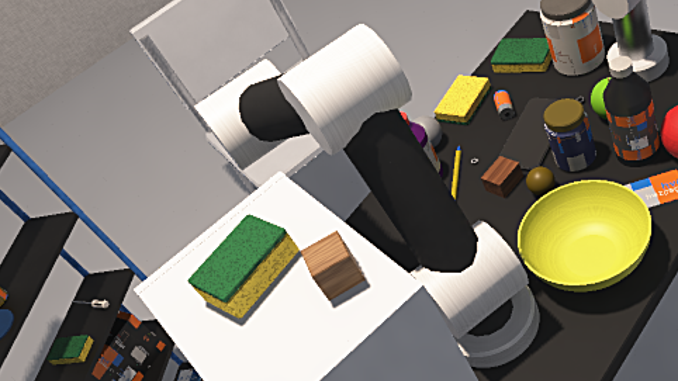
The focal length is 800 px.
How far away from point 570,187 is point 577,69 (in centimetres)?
30.4

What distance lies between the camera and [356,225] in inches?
50.60

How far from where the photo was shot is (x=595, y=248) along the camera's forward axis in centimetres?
105.5

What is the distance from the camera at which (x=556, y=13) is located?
1.234 metres

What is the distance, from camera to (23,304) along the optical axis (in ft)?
6.146

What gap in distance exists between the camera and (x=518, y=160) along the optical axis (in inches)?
48.12

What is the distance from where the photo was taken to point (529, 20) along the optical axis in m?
1.470

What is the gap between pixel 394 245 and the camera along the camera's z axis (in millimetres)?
1221

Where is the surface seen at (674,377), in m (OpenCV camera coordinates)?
(0.814, 0.457, 1.844)

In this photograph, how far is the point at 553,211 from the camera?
42.95 inches

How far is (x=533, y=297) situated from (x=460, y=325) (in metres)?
0.141

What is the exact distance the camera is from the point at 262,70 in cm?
104.7

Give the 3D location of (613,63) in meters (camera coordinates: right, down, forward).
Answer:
(0.369, -0.172, 1.040)

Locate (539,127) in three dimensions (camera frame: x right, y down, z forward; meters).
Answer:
(0.321, -0.102, 1.254)
